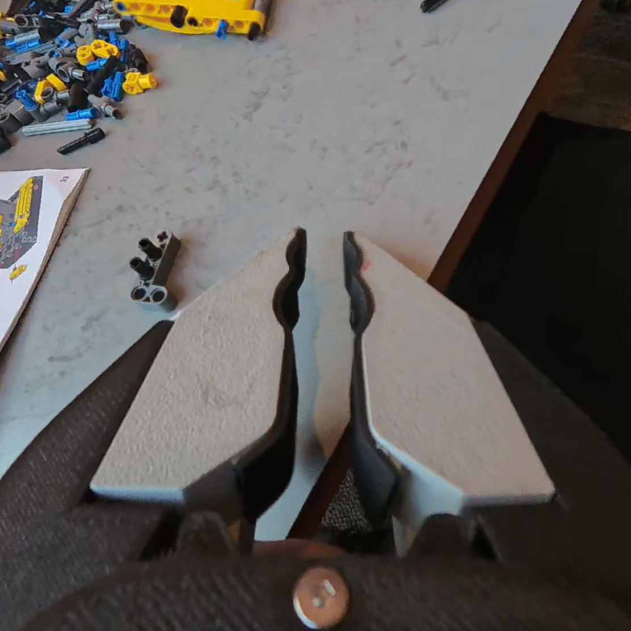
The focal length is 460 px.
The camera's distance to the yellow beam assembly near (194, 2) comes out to 0.224 meters.
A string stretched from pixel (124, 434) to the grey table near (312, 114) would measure 0.164 meters.
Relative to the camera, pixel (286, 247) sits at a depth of 0.119 meters.
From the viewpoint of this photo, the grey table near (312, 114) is 0.195 meters away.
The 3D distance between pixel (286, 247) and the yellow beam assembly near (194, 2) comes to 0.186 meters.
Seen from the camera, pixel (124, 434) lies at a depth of 0.075 meters.
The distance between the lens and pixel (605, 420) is 0.212 meters.
